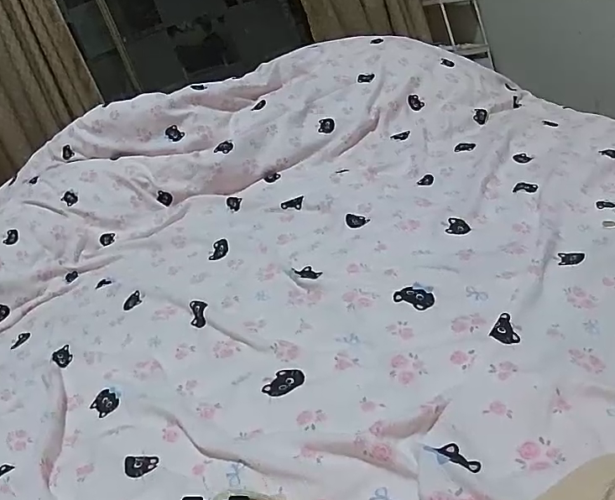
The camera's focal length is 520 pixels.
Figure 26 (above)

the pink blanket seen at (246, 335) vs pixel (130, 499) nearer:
Pixel (130, 499)
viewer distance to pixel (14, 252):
29.5 in
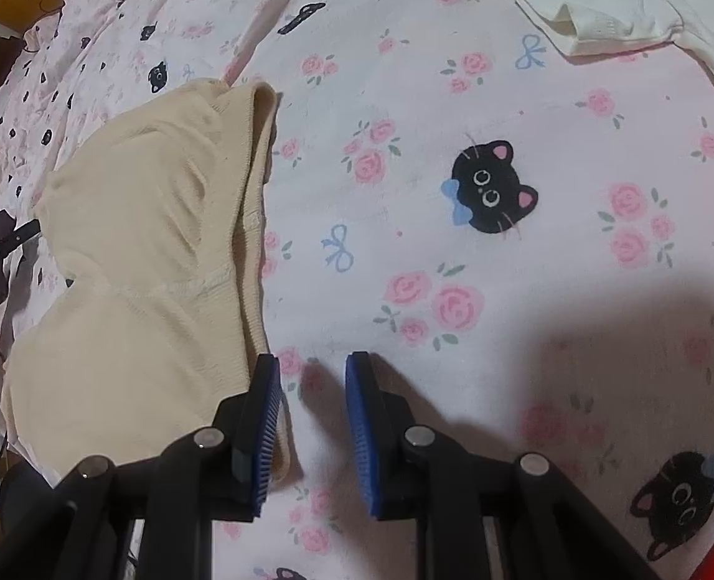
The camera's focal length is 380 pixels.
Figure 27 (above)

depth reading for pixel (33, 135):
23.2 in
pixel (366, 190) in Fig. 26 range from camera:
26.7 in
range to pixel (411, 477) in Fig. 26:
10.2 in
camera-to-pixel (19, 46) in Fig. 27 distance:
37.3 in
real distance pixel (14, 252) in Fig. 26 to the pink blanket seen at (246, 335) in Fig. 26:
20.6 in
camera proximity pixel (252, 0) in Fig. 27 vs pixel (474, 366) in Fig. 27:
Pixel (474, 366) in Fig. 27
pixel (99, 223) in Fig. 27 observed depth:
9.2 in
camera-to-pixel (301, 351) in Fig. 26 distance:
15.9 in
